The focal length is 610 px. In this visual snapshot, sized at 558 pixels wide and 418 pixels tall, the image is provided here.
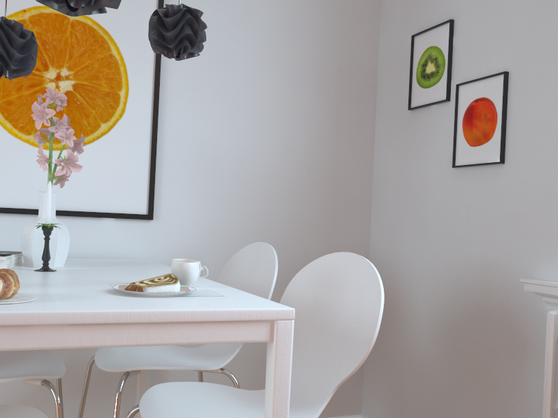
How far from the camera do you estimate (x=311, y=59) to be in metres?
2.75

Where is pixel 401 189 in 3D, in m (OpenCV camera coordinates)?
(0.54, -0.08, 2.68)

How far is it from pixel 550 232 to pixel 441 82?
791mm

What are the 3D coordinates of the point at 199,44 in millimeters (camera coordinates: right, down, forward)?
(-235, -486, 1784)

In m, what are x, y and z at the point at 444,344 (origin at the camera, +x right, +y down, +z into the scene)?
(0.64, 0.53, 2.38)

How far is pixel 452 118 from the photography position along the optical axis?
7.92ft

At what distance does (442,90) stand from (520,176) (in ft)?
1.79

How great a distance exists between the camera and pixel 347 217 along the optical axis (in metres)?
2.83

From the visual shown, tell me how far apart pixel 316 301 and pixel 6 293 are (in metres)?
0.94

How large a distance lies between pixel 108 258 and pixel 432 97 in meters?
1.46

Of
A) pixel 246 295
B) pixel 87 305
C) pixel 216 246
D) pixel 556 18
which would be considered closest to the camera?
pixel 87 305

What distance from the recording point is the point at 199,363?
210cm

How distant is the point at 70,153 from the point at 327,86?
1332 millimetres

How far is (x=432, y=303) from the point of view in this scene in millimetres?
2458

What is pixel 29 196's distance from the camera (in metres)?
2.22

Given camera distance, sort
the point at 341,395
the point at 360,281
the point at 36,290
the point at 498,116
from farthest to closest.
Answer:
the point at 341,395
the point at 498,116
the point at 360,281
the point at 36,290

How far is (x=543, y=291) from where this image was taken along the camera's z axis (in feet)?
6.29

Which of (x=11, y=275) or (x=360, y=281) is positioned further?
(x=360, y=281)

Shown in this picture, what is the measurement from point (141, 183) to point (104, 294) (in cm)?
115

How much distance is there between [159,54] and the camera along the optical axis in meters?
2.43

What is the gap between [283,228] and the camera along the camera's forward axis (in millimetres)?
2687

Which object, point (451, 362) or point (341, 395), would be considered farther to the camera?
point (341, 395)

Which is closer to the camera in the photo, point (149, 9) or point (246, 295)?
point (246, 295)
